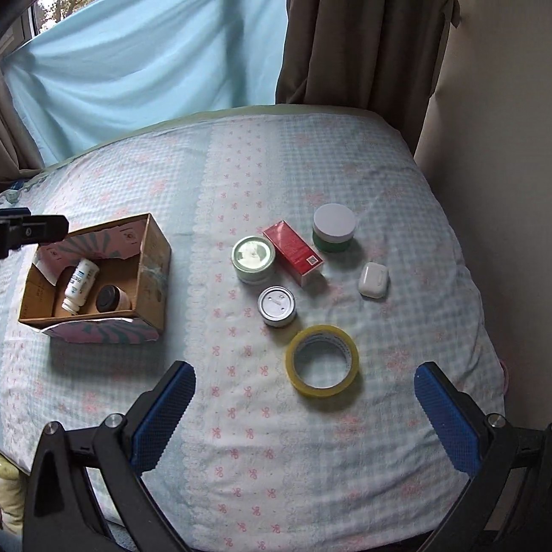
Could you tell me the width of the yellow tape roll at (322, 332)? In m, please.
roughly 0.093 m
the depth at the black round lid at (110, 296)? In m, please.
The camera is 0.337 m from the black round lid at (110, 296).
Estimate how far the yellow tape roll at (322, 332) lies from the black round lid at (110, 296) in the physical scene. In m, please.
My estimate is 0.341 m.
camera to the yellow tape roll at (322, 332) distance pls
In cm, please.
The yellow tape roll at (322, 332) sits about 34.4 cm away.
